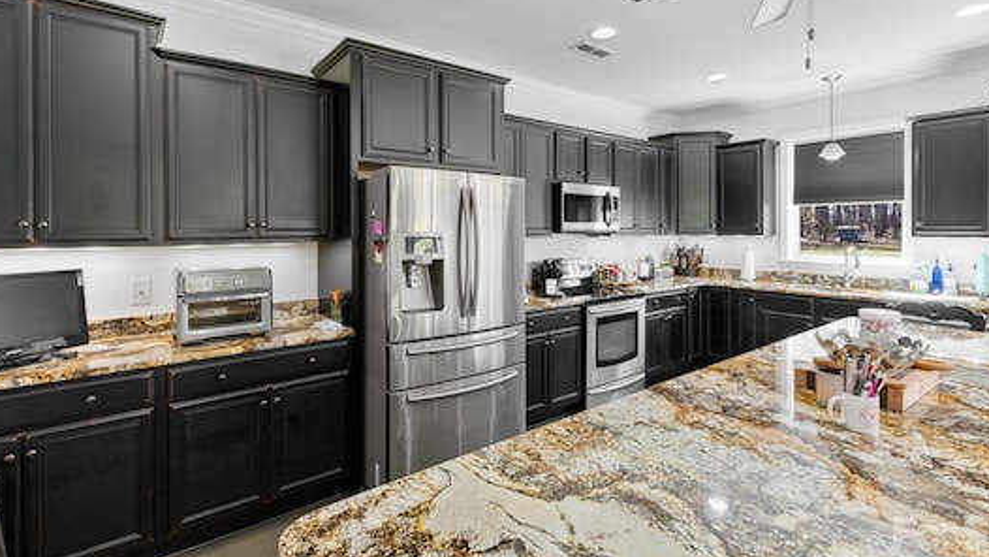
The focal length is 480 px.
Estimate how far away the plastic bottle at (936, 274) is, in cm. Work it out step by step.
Edge pixels: (937, 258), (937, 294)
Actual size ≈ 29.2 cm
Apparent size = 294 − 258 = 36 px
Distance = focal length × actual size / apparent size = 480 × 29.2 / 36 = 389.3 cm
